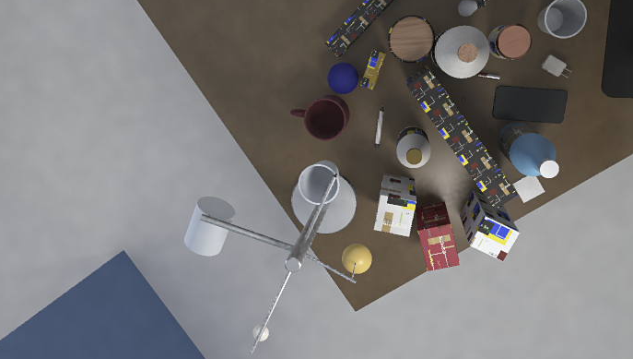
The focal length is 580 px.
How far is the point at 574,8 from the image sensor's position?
1.098m

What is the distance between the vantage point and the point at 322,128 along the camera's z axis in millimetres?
1289

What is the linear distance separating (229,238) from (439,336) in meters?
0.816

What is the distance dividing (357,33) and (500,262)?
1.071 meters

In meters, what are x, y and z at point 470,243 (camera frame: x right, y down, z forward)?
(0.293, 0.121, 1.097)

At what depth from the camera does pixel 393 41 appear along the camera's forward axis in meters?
1.080

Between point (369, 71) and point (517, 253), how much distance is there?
104.1cm

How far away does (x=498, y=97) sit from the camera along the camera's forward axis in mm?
1215

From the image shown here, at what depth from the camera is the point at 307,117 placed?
122.5cm

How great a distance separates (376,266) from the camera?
1348 millimetres

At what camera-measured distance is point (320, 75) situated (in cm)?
126.7

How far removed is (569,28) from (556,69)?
8.9 cm

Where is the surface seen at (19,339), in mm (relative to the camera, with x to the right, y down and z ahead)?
(-781, 420, 1521)

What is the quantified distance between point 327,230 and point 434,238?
0.281 meters

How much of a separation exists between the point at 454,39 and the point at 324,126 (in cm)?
40.6

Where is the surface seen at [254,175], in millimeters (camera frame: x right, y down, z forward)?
(-212, -12, 1985)

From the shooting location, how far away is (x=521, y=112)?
1.215 meters

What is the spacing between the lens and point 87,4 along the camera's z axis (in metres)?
1.935
